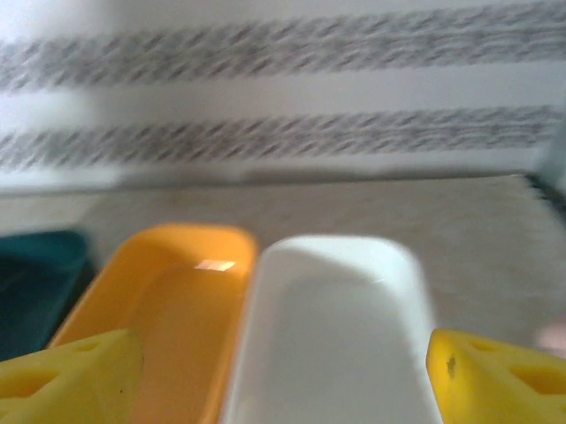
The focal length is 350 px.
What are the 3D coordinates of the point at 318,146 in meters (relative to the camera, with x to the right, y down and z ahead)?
(0.057, -0.111, 0.557)

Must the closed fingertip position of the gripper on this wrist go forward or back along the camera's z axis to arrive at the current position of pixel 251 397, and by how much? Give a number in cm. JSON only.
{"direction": "forward", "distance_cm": 22.5}

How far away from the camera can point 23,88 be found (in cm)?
51.7

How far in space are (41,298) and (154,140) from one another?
279mm

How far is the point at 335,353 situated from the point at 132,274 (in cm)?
24.4

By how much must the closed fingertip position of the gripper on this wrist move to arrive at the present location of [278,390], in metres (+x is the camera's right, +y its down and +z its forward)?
(-0.005, 0.129, 0.230)

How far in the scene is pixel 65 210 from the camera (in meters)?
0.566

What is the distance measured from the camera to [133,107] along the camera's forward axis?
529 mm

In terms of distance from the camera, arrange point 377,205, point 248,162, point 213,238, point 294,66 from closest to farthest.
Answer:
point 213,238
point 294,66
point 377,205
point 248,162

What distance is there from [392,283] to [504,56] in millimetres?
343

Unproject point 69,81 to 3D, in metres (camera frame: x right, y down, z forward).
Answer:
(-0.315, -0.198, 0.507)

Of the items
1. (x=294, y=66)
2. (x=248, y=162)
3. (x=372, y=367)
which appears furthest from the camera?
(x=248, y=162)

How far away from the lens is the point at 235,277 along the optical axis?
427 millimetres

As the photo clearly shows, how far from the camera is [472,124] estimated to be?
52.2 centimetres

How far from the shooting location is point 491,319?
0.363m

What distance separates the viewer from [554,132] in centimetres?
51.8

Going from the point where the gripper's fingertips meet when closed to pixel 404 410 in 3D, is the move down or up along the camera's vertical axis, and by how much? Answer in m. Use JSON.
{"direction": "down", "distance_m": 0.135}

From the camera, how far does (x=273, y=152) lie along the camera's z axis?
56.8 cm

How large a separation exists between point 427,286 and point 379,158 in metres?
0.241

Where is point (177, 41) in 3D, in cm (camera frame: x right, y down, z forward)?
(-14.3, -23.6, 46.6)

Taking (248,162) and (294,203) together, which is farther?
(248,162)

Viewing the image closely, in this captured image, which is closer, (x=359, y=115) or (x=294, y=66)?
(x=294, y=66)

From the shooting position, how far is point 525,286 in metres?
0.390

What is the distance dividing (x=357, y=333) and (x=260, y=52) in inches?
14.90

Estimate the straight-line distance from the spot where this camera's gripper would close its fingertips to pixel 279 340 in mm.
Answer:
284

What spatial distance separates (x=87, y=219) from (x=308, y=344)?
40.2 centimetres

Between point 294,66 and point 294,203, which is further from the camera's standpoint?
point 294,203
